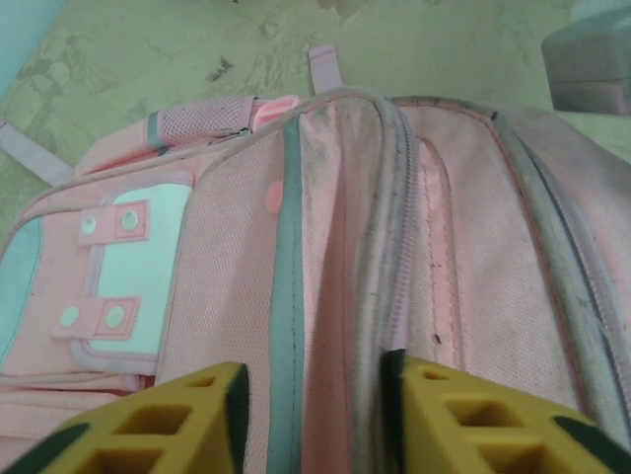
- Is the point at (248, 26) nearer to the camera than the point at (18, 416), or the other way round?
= point at (18, 416)
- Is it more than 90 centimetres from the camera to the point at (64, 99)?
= no
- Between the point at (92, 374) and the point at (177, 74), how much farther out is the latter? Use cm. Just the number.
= 17.7
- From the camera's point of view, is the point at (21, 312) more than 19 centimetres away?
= yes
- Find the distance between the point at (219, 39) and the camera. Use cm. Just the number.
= 40.6
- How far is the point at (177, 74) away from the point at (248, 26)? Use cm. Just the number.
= 9.1
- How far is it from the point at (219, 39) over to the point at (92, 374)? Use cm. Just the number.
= 34.4
